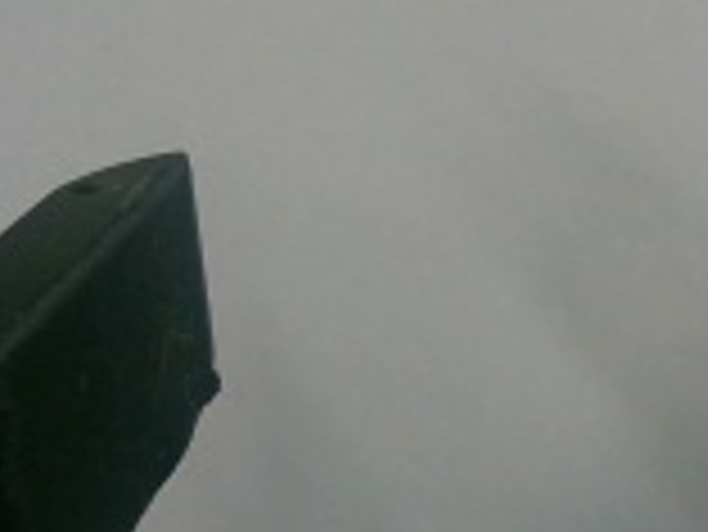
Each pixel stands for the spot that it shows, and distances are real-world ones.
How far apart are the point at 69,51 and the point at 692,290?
133 millimetres

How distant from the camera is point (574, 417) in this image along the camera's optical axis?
5.30 inches

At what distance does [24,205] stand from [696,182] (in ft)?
0.41

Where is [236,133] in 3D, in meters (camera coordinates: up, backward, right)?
(0.024, -0.178, -0.020)

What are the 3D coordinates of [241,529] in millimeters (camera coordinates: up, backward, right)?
(-39, -152, -16)

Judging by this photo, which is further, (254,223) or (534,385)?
(254,223)

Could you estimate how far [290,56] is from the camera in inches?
7.03

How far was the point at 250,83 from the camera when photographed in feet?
0.59

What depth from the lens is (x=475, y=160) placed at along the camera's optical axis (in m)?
0.15

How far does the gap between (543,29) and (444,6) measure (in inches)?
0.76

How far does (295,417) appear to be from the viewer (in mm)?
154

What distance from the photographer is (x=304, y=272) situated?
16.2 cm

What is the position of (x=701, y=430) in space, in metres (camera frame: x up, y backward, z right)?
(-0.022, -0.126, 0.046)

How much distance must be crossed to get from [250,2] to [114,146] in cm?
3.6

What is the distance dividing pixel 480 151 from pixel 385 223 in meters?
0.02

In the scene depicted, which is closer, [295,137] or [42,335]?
[42,335]

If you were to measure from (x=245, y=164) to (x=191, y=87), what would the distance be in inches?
0.86

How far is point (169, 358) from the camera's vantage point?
0.10m

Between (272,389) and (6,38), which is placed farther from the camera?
(6,38)

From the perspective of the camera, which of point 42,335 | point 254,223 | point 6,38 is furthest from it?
point 6,38

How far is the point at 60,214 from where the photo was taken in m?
0.09

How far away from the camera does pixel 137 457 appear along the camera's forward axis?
8.8cm

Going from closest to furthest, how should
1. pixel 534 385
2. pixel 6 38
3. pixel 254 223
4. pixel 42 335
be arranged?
pixel 42 335 → pixel 534 385 → pixel 254 223 → pixel 6 38
